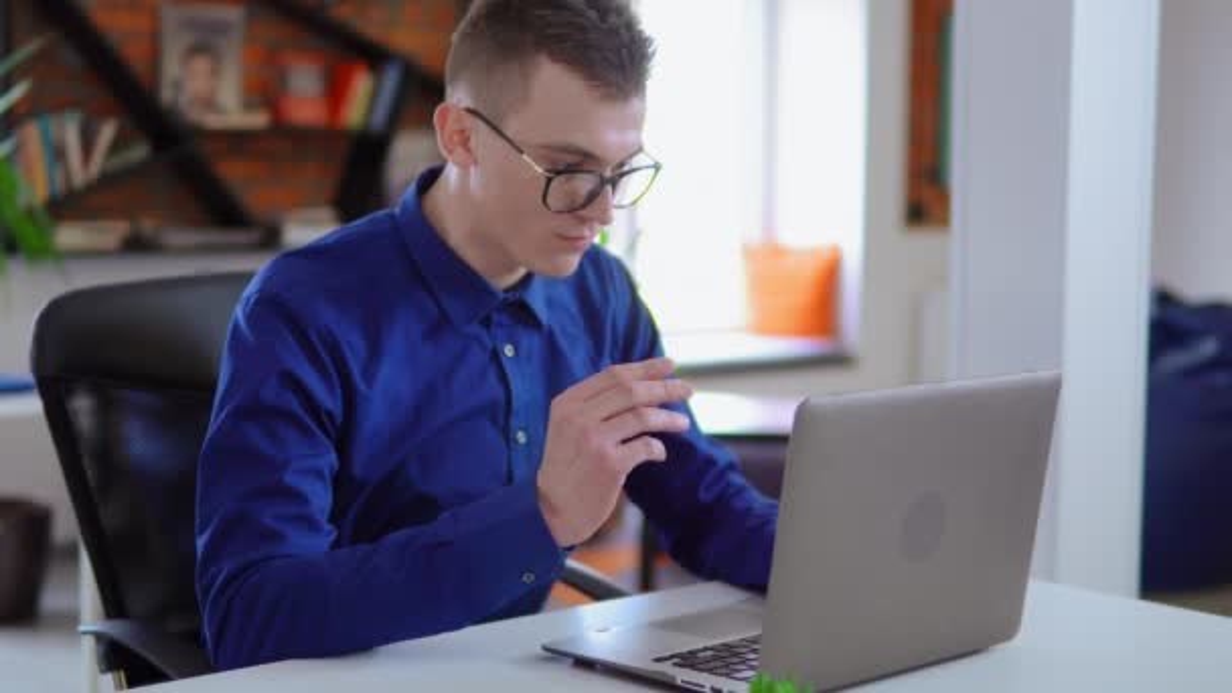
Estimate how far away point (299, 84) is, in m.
5.06
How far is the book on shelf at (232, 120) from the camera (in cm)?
486.3
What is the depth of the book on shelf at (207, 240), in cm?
482.8
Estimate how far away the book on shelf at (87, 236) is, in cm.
463.3
